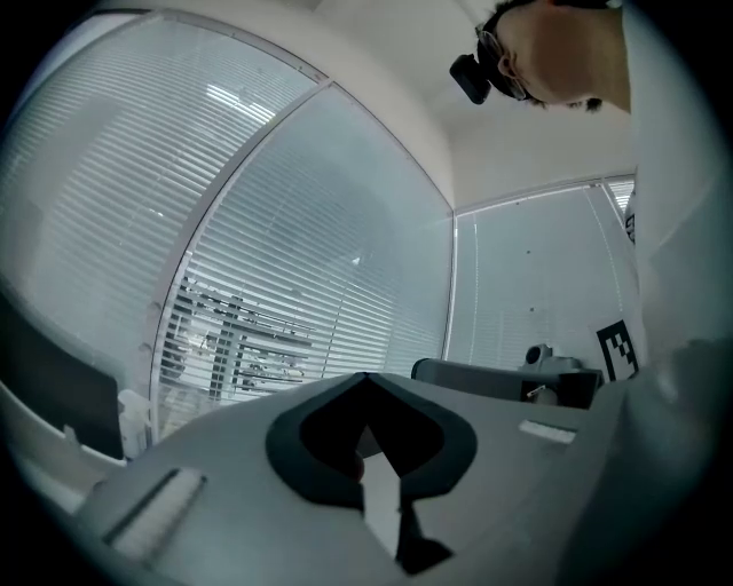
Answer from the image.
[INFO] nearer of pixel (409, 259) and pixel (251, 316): Pixel (251, 316).
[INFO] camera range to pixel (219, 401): 296 millimeters.
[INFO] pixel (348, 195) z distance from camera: 575 millimeters.
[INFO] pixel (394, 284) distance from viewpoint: 707 millimeters.
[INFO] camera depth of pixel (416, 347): 792 millimeters.
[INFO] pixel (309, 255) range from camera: 477 millimeters.
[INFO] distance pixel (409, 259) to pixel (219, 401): 844 millimeters.
